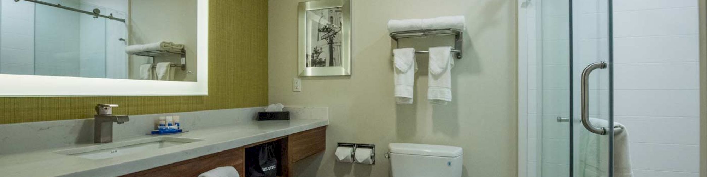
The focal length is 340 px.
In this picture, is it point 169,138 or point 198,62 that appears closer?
point 169,138

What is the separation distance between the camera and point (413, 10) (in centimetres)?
213

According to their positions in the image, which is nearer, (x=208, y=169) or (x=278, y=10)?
(x=208, y=169)

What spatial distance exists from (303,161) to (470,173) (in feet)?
3.66

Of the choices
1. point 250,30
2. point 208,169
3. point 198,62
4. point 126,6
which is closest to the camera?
point 208,169

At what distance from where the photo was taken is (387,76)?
2176 mm

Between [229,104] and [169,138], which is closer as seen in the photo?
[169,138]

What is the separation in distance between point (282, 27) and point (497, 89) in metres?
1.52

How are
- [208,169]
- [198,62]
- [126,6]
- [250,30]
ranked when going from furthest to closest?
[250,30], [198,62], [126,6], [208,169]

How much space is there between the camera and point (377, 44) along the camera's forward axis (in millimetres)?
2201

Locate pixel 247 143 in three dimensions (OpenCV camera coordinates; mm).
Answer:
(-453, 233, 1435)

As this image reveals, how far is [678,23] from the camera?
1407 millimetres

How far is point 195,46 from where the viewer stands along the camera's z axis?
185 centimetres

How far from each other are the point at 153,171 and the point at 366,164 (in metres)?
1.43

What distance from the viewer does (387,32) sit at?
218cm

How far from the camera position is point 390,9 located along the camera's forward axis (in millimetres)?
2182

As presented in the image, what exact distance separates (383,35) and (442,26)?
0.44m

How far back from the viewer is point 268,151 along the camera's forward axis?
5.59 ft

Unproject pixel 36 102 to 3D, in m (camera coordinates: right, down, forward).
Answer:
(-1.11, 0.05, 1.17)

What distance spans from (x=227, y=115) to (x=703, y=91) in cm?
201

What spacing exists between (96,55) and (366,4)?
58.8 inches

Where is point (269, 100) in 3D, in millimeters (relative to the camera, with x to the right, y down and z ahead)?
(-620, 88, 2492)

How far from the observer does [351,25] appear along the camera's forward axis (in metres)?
2.26
